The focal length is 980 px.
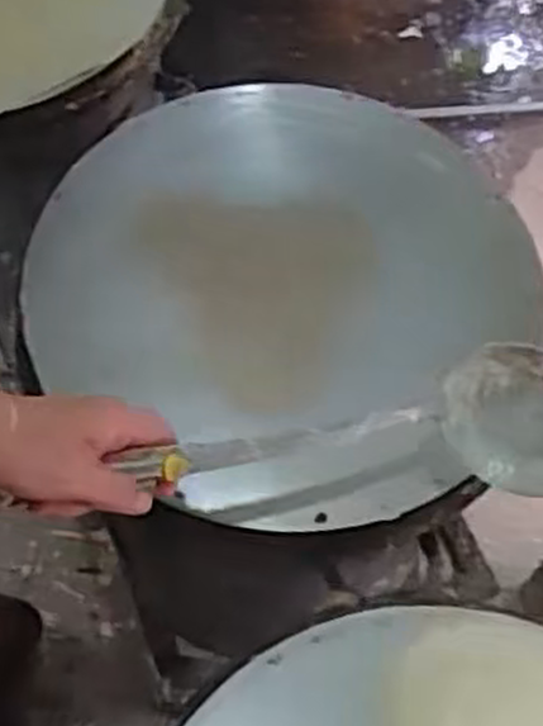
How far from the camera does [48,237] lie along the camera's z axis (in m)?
0.766

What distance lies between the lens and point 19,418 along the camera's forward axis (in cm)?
49.1

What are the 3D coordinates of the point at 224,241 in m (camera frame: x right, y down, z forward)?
(-0.038, -0.098, 0.786)

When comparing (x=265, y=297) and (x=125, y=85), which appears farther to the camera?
(x=125, y=85)

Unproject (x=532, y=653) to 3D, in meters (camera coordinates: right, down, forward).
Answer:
(0.155, 0.173, 0.622)

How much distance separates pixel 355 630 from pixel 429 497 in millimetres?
108

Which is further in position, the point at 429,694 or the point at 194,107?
the point at 194,107

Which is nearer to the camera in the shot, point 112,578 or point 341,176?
point 341,176

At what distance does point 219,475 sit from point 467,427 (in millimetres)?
170

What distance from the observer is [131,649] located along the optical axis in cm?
141.6

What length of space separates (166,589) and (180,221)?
16.19 inches

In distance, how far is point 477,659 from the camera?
619 millimetres

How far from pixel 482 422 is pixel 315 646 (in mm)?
173

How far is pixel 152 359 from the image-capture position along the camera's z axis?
2.368 ft

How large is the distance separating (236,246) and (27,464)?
13.53 inches

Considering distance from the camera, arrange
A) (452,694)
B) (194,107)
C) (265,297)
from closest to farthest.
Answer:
1. (452,694)
2. (265,297)
3. (194,107)

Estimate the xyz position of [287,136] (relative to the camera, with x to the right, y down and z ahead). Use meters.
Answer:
(0.014, -0.195, 0.838)

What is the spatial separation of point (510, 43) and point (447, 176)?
1387mm

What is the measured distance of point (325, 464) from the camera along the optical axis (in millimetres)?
682

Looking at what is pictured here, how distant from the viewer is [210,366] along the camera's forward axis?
2.347ft

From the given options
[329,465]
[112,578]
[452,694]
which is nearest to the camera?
[452,694]

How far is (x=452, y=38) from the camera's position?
6.833 feet

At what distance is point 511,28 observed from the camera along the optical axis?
82.17 inches
